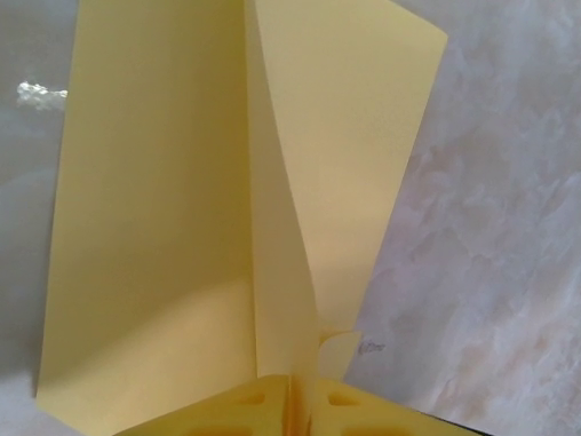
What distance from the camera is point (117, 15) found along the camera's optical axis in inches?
3.36

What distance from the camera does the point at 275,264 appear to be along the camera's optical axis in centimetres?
12.3

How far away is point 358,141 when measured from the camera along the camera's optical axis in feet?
0.432

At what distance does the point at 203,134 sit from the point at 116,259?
33 millimetres

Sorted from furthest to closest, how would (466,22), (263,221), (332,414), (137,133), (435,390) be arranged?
(435,390) → (466,22) → (263,221) → (137,133) → (332,414)

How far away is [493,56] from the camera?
0.160 metres

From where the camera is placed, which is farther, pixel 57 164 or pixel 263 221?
pixel 263 221

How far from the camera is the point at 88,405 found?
104mm

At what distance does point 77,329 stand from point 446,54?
13.2cm

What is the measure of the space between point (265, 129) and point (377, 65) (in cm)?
4.1

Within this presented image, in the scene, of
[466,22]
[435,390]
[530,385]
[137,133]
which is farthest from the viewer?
[530,385]

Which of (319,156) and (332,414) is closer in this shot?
(332,414)

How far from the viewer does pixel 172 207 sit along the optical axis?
0.102 m

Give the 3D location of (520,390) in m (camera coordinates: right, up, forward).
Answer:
(0.145, -0.109, 0.276)

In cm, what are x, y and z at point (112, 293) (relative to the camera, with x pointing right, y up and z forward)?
(-3.9, -1.7, 9.9)

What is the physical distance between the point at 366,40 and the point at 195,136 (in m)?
0.056

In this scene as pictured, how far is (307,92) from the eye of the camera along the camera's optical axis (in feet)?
0.381

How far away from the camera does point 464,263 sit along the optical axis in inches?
7.43

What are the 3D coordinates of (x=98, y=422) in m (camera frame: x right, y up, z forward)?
(-0.046, -0.049, 0.106)

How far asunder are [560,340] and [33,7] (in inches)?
13.15

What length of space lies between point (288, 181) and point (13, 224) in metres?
0.064

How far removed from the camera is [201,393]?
0.402 ft

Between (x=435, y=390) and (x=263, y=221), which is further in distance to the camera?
(x=435, y=390)
